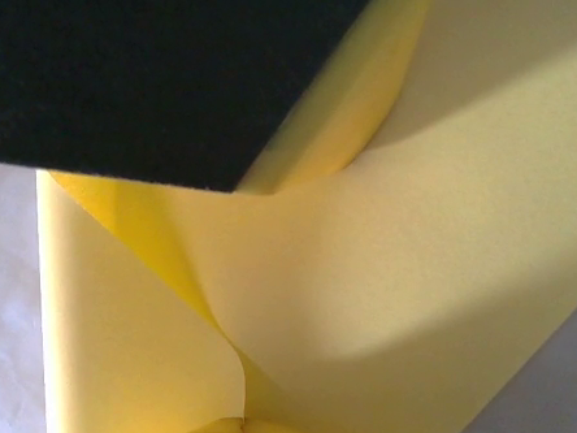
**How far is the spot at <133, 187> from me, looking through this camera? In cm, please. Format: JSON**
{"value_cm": 10.4}

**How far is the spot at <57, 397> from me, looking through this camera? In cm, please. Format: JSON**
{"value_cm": 10.4}

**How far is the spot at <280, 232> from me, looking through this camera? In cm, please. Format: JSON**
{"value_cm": 9.5}

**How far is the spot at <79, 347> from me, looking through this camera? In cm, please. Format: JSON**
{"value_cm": 10.3}

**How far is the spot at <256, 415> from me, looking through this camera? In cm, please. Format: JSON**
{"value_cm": 9.3}

